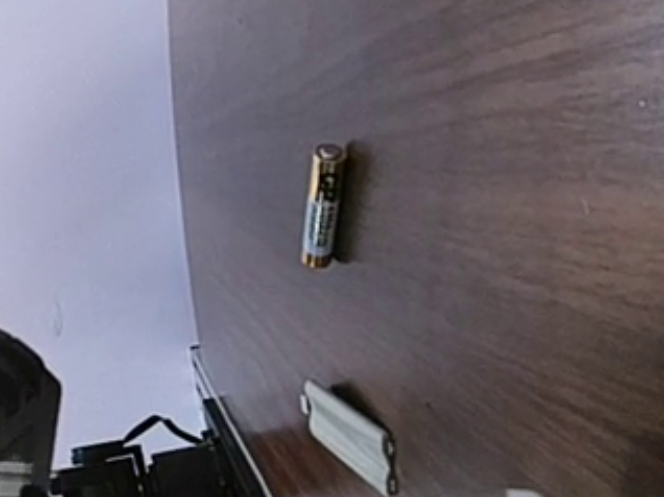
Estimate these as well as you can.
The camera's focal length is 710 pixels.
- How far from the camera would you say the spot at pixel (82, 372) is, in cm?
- That's 70.5 cm.
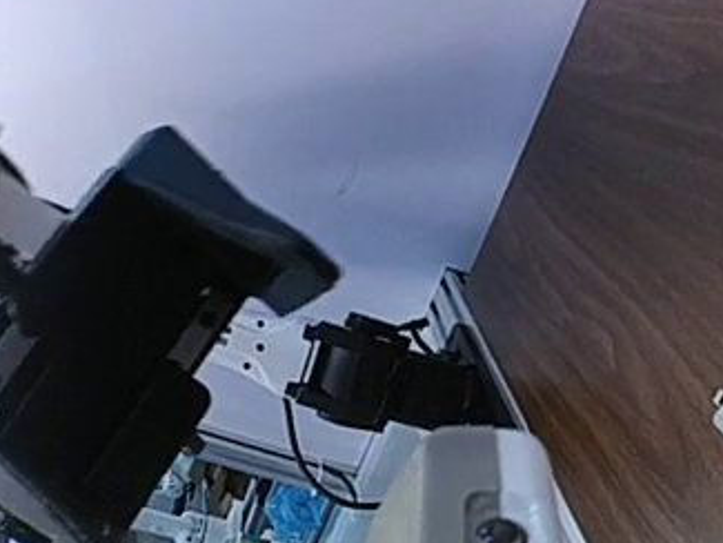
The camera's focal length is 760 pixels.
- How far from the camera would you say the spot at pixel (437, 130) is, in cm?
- That's 75.7 cm.
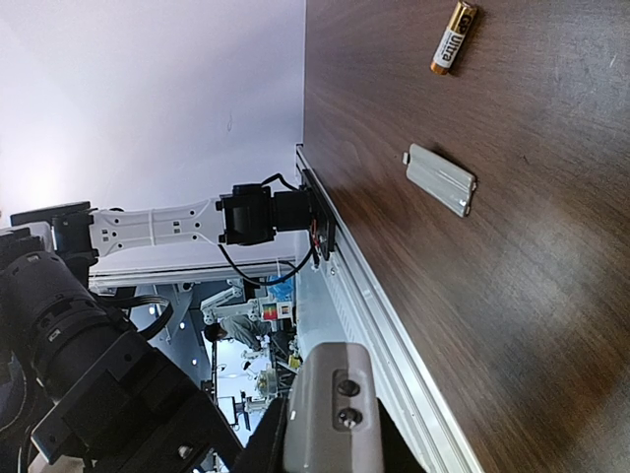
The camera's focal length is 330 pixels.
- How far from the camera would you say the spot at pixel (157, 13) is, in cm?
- That's 47.5 cm.
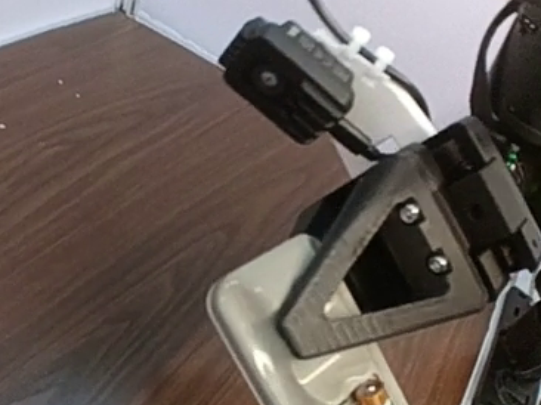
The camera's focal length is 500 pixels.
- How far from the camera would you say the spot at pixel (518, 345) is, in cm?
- That's 44.6 cm.
